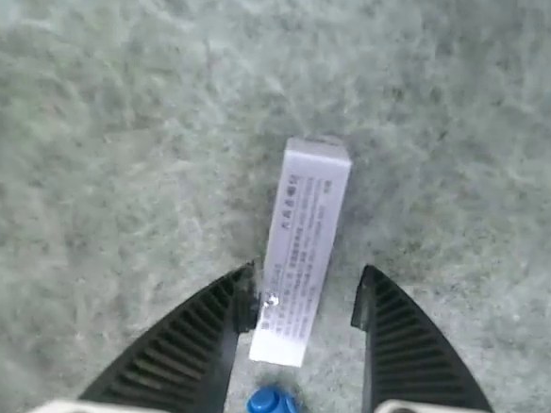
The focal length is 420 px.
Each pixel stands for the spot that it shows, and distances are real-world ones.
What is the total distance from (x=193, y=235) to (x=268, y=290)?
0.028m

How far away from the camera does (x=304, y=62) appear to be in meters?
0.109

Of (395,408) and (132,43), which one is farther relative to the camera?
(132,43)

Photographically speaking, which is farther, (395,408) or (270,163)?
(270,163)

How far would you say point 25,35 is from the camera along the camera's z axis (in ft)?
0.376

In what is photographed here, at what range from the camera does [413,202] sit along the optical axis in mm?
117

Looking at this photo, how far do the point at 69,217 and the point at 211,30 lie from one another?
0.223ft

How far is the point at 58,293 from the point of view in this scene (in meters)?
0.136

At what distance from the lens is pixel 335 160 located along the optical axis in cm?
10.3

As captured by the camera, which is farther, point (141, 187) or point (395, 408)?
point (141, 187)

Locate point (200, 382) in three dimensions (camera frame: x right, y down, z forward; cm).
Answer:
(-1.5, 3.6, 8.9)

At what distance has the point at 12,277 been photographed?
0.136 m

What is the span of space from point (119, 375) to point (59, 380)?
0.255 ft

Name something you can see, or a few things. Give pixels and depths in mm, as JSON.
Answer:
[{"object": "white box", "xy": [308, 229], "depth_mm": 110}]

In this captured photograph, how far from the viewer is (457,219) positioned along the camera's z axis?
0.383ft

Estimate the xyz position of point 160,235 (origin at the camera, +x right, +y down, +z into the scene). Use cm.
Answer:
(-3.4, 0.8, 12.7)

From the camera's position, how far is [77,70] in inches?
4.55

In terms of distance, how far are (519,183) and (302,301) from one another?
0.219 ft
